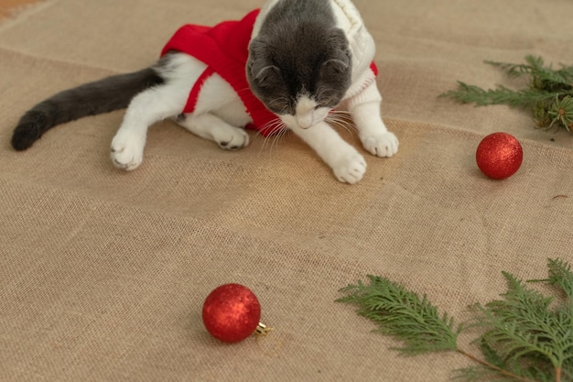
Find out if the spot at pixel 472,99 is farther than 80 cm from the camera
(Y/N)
Y.

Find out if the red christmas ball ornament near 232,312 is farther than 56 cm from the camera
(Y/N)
Y.

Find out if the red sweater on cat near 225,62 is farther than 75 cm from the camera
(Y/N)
Y.

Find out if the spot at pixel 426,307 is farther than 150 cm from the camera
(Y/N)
N.

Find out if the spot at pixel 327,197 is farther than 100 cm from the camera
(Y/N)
Y.

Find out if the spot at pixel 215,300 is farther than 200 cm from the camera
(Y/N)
N.

